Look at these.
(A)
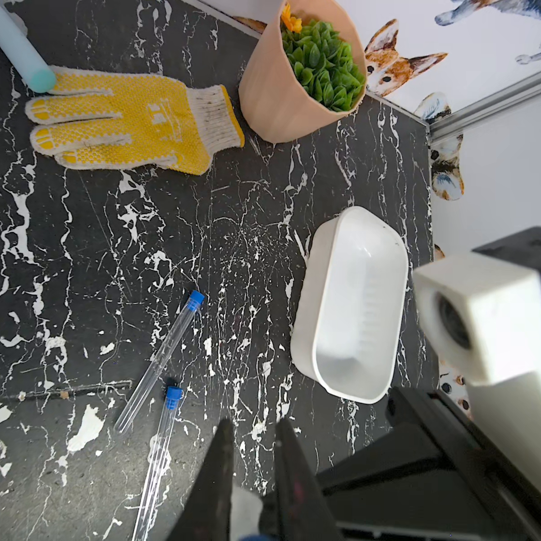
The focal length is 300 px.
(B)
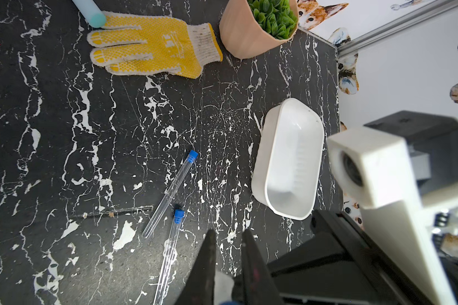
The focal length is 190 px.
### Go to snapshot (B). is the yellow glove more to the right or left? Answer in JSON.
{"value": "left"}

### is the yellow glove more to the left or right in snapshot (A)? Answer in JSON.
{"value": "left"}

